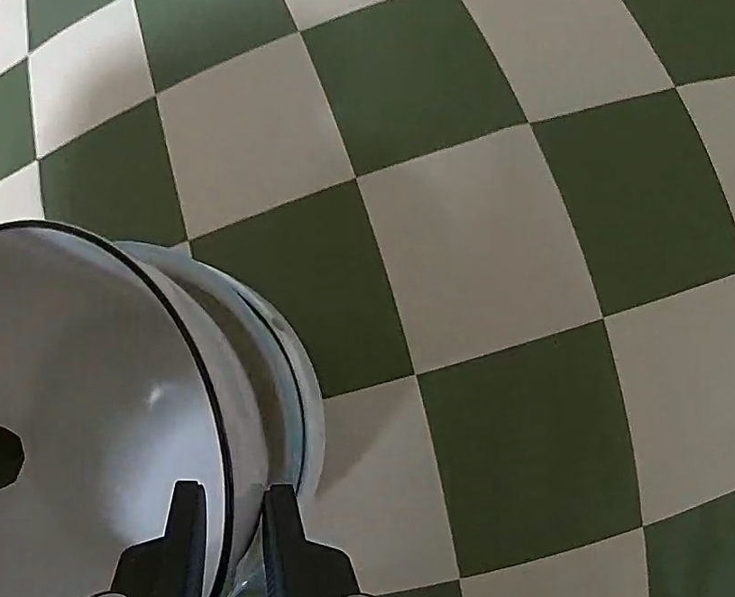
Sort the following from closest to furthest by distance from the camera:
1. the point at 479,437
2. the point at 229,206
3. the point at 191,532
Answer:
the point at 191,532 → the point at 479,437 → the point at 229,206

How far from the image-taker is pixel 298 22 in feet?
0.728

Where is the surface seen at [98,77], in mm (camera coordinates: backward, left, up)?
(-238, 126, 114)

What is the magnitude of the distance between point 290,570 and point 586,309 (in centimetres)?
14.4

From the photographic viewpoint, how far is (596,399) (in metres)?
0.183

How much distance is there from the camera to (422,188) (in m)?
0.203

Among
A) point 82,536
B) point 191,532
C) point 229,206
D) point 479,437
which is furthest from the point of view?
point 229,206

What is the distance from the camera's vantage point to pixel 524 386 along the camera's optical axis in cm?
18.8

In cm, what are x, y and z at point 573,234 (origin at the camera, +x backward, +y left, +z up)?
(-19.2, -7.5, 2.4)

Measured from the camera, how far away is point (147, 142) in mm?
226

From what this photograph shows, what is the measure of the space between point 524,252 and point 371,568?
0.125 meters

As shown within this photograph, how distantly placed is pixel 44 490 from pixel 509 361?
0.162 meters

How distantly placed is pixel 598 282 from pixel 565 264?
1.4cm

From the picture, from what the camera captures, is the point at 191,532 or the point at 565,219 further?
the point at 565,219

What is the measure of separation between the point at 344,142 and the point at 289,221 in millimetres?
38

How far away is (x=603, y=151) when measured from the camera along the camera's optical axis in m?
0.194

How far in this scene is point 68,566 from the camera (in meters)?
0.141

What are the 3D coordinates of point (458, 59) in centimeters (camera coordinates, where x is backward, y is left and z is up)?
(-20.8, -4.0, 9.5)

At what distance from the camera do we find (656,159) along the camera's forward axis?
0.622 ft

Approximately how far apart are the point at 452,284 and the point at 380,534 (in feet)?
0.301

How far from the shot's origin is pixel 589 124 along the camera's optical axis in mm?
196

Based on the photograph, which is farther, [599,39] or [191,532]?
[599,39]

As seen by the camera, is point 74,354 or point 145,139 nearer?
point 74,354
